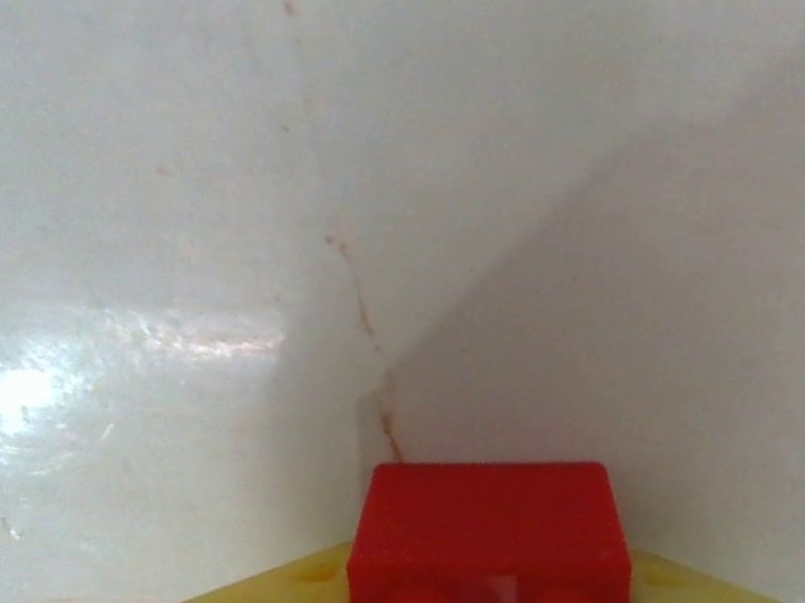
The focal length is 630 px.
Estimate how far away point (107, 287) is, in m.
0.07
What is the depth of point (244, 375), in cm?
7.9
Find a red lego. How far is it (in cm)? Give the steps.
Position in the image: (491, 568)
Edge pixels: (351, 599), (627, 599)
Span in pixels = 627 − 351 = 276 px
True span ≈ 3.1 cm
Depth = focal length × true span / span in pixels = 630 × 3.1 / 276 = 7.1 cm
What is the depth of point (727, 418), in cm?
8.0
